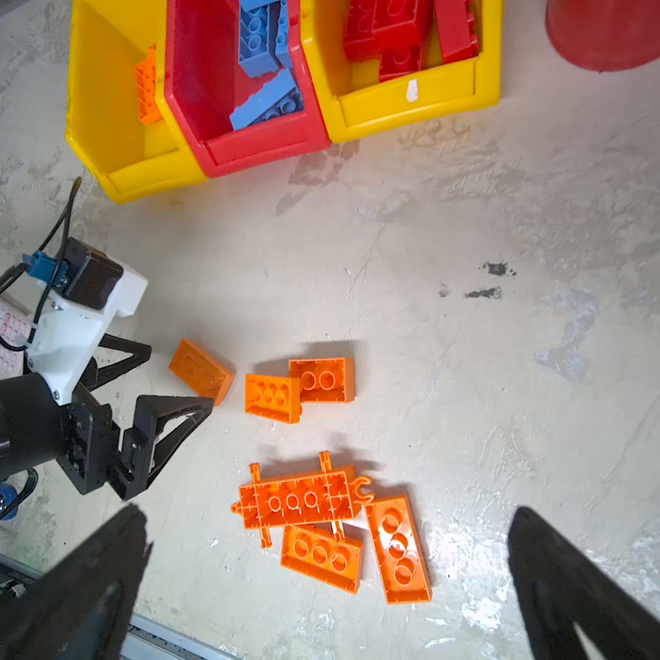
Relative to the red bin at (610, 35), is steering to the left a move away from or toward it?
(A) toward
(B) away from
B
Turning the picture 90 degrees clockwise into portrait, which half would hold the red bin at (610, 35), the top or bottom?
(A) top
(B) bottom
B
